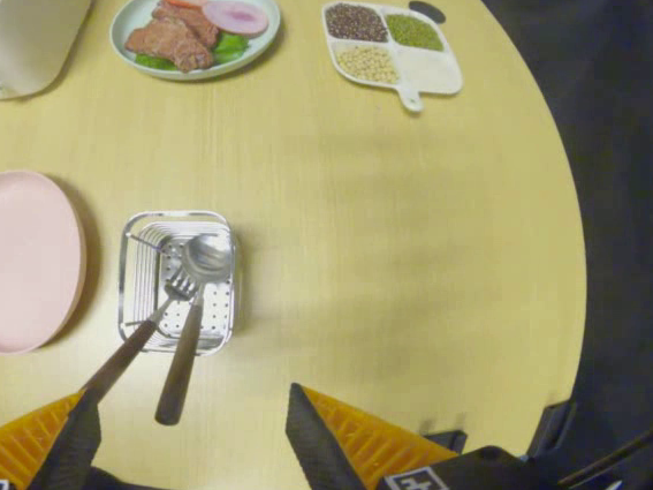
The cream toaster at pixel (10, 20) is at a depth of 21 centimetres.
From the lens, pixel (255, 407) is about 32 centimetres away.
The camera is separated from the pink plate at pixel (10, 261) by 29 centimetres.
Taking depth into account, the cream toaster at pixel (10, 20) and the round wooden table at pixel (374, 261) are 47 centimetres apart.
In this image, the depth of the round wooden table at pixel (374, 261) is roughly 36 centimetres.
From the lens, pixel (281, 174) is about 36 centimetres away.
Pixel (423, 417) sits 34 centimetres from the camera.
